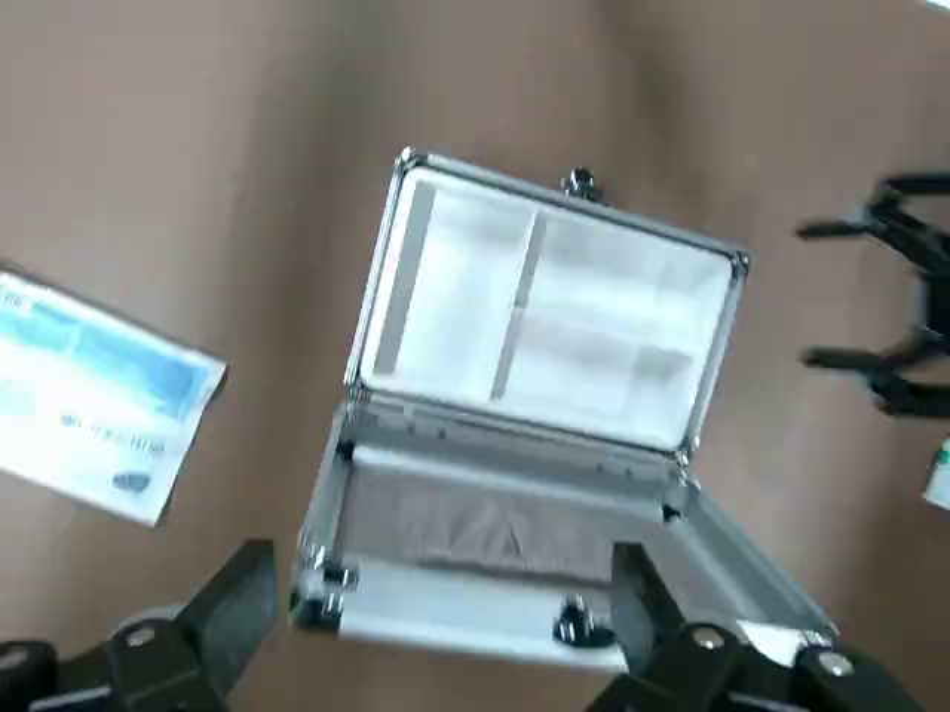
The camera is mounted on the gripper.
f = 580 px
Q: With fingers that open to 9 centimeters, is the lid narrow enough for the gripper to close around it? (Y/N)
A: N
Q: In camera terms, the target is the lid near [526, 303]: what left/right, up/down and forward/back move should the small silver aluminium first-aid kit near [539, 347] make to get there? Give it in centimeters.
A: Left: 1.0 centimeters, then up: 3.1 centimeters, then back: 0.7 centimeters
